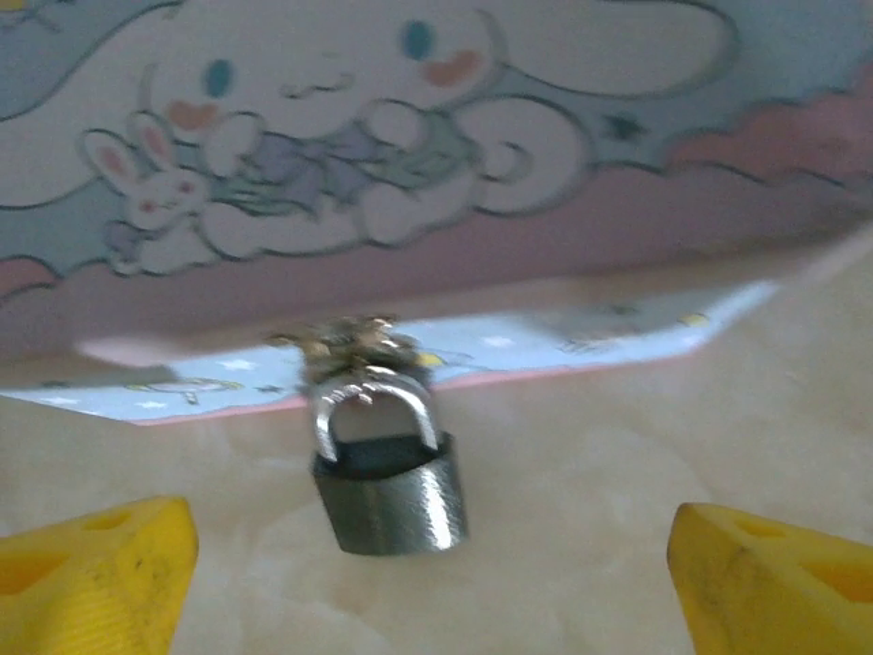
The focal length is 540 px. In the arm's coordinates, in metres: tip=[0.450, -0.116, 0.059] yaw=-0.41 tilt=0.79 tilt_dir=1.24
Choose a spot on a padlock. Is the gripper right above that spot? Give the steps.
Padlock: at (389, 490)
Spot straight below the gripper: (441, 525)
Gap right in the picture ≈ -0.010 m
Gap up in the picture ≈ 0.006 m
Picture right, in the arm's axes = (cos(yaw), sin(yaw)) = (cos(-0.41), sin(-0.41)) = (0.917, -0.399)
Picture up, in the arm's axes = (-sin(yaw), cos(yaw)) = (0.399, 0.917)
Move = gap right × picture right + gap up × picture up = -0.010 × (0.917, -0.399) + 0.006 × (0.399, 0.917) = (-0.007, 0.009) m
New position = tip + move = (0.450, -0.116) + (-0.007, 0.009) = (0.443, -0.107) m
Distance to move = √((-0.007)² + 0.009²) = 0.011 m
Lined up (within 0.02 m)? 0.011 < 0.02, so yes
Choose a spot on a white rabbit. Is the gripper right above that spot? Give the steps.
White rabbit: at (156, 239)
Spot straight below the gripper: (441, 525)
Gap right in the picture ≈ -0.041 m
Gap up in the picture ≈ 0.042 m
Picture right, in the arm's axes = (cos(yaw), sin(yaw)) = (cos(-0.41), sin(-0.41)) = (0.917, -0.399)
Picture up, in the arm's axes = (-sin(yaw), cos(yaw)) = (0.399, 0.917)
Move = gap right × picture right + gap up × picture up = -0.041 × (0.917, -0.399) + 0.042 × (0.399, 0.917) = (-0.021, 0.055) m
New position = tip + move = (0.450, -0.116) + (-0.021, 0.055) = (0.429, -0.061) m
Distance to move = √((-0.021)² + 0.055²) = 0.059 m
Lined up (within 0.02 m)? 0.059 ≥ 0.02, so no
